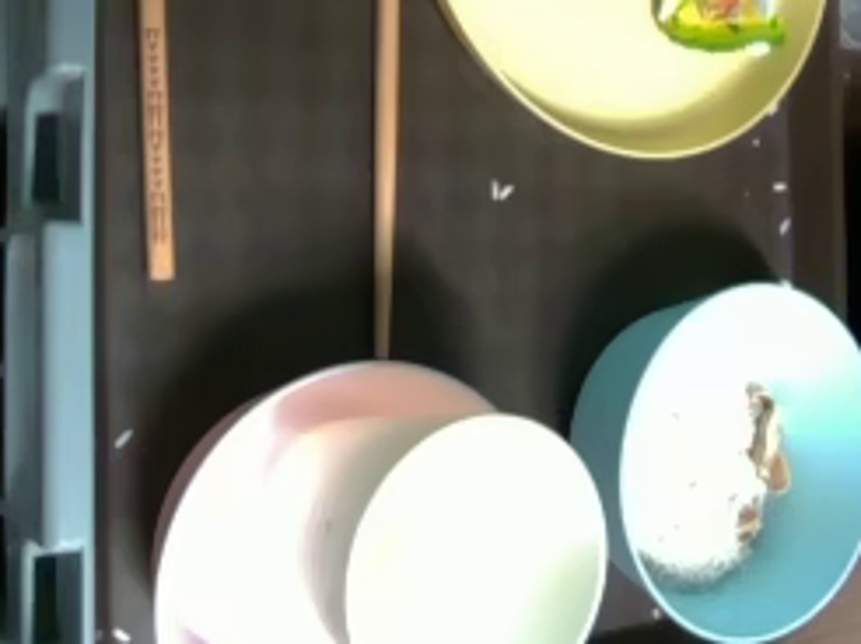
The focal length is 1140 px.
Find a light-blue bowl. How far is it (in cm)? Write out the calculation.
Pixel: (824, 400)
Edges: (684, 305), (800, 624)
Size in pixels = sqrt((800 - 684)^2 + (624 - 305)^2) = 339 px
True size ≈ 12.3 cm
Distance from the camera = focal length * true size / size in pixels = 1140 * 12.3 / 339 = 41.4 cm
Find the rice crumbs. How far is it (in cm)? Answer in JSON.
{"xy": [701, 512], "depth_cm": 41.8}
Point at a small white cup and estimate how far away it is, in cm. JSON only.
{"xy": [481, 568], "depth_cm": 28.8}
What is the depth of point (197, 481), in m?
0.301
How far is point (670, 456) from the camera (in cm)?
40.8
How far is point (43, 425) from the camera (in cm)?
22.7
